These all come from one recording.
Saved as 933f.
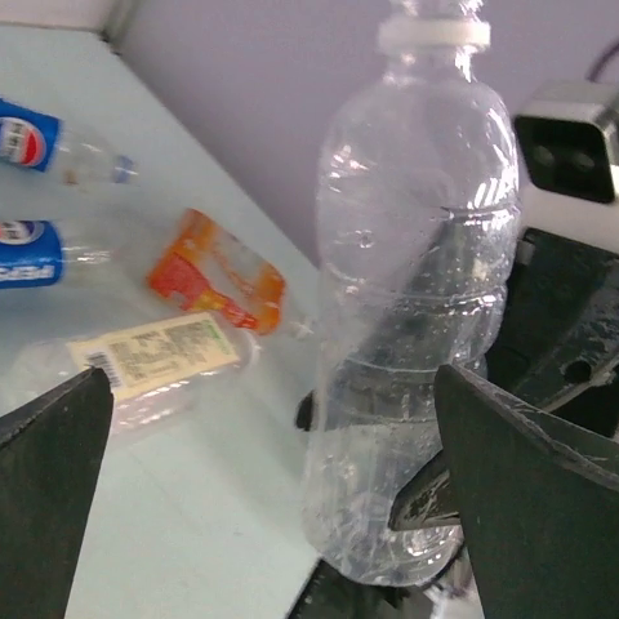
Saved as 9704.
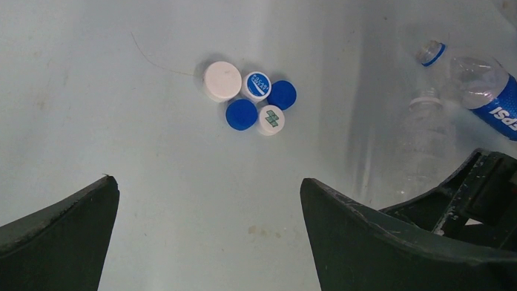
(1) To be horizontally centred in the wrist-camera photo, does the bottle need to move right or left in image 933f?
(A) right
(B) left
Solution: (B) left
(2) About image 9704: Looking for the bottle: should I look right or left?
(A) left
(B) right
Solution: (B) right
